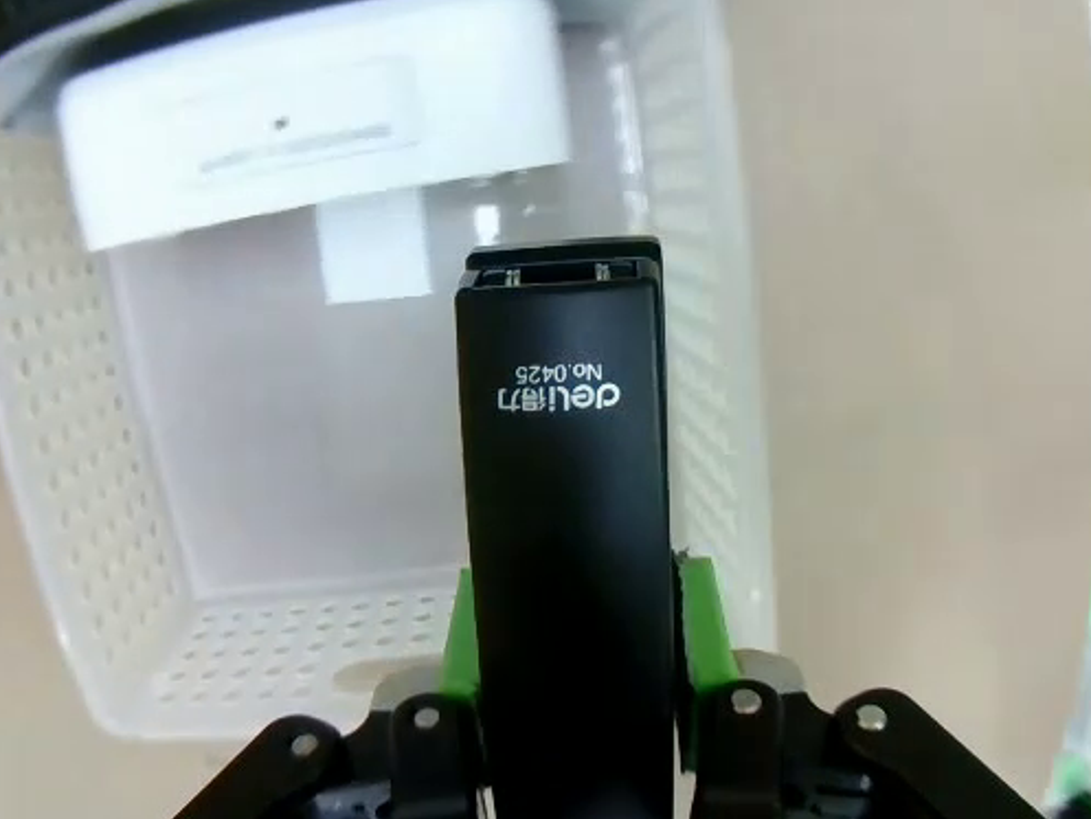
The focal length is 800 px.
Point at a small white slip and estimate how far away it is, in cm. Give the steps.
Pixel: (372, 253)
Edge pixels: (321, 253), (426, 241)
Span in pixels = √((426 − 321)² + (253 − 241)²) = 106 px
Physical span ≈ 3.6 cm
Depth = focal length × physical span ÷ span in pixels = 800 × 3.6 ÷ 106 = 27.2 cm
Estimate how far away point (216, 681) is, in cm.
23.4
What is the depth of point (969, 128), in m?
0.26
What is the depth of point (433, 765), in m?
0.09
